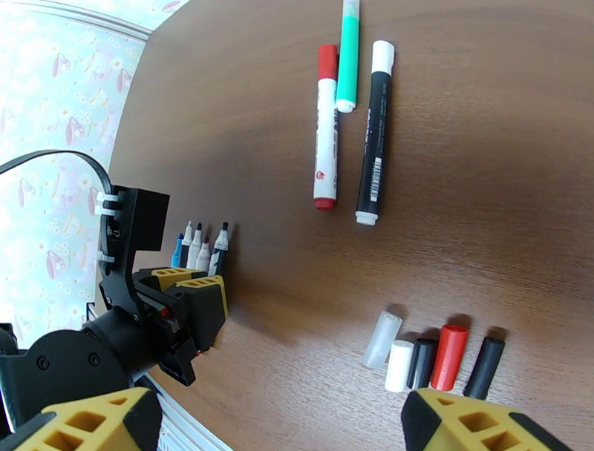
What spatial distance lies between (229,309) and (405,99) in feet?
0.793

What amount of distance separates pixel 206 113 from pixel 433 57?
0.892ft

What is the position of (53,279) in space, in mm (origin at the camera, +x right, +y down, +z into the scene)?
(-562, 72, 579)

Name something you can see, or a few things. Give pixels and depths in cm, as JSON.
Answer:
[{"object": "red-capped white pen", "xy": [325, 127], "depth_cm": 22.0}, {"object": "green pen", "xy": [347, 53], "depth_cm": 21.0}]

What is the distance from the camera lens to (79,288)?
2.080 feet

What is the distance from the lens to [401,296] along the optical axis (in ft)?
0.634

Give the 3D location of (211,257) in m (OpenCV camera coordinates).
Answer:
(-0.074, 0.008, 0.297)

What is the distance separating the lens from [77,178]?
594 millimetres

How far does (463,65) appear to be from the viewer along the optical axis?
0.162m

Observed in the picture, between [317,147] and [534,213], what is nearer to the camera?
[534,213]

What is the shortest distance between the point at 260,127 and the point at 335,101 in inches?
3.60

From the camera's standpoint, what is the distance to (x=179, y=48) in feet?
1.445

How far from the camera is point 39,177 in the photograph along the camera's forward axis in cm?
51.7

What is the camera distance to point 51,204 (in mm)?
552

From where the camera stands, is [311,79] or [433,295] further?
[311,79]

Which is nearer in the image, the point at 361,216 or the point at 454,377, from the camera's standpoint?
the point at 454,377

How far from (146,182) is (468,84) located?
1.465 feet

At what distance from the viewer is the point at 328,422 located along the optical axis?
220 millimetres
